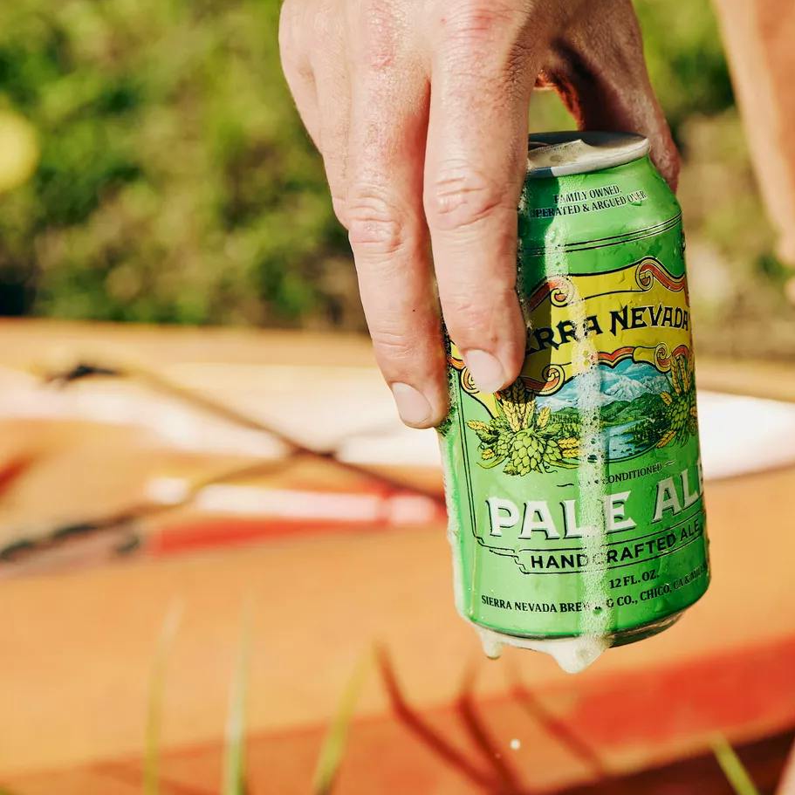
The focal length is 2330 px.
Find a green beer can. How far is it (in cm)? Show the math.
Position in the image: (584, 420)
Endpoints: (563, 666), (610, 132)
Size in the image = √((610 - 563)² + (666 - 132)²) = 536 px
Actual size ≈ 13.3 cm
Depth = focal length · actual size / size in the image = 2330 · 13.3 / 536 = 57.8 cm
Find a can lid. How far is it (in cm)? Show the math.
Position in the image: (582, 151)
Endpoints: (528, 154), (648, 146)
Size in the image = √((648 - 528)² + (154 - 146)²) = 120 px
Actual size ≈ 3.0 cm
Depth = focal length · actual size / size in the image = 2330 · 3.0 / 120 = 58.2 cm
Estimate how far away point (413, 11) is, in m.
0.533
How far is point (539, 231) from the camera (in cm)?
56.1
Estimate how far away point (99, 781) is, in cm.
86.1
